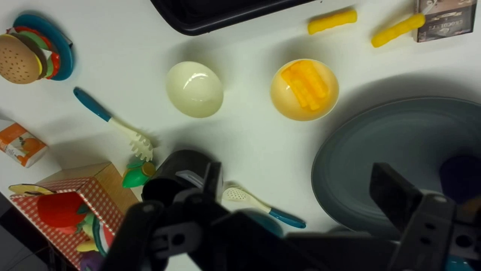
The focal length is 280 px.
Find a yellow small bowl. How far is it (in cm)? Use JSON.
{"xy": [280, 103], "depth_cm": 35.5}
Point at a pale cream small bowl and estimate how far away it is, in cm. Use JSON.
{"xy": [195, 92], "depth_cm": 40.5}
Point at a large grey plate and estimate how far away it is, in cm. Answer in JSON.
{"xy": [357, 150], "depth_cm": 39.6}
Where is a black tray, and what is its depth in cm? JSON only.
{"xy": [225, 19], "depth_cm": 30.8}
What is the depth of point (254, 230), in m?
0.090
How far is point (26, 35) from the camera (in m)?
0.375
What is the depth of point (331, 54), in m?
0.334
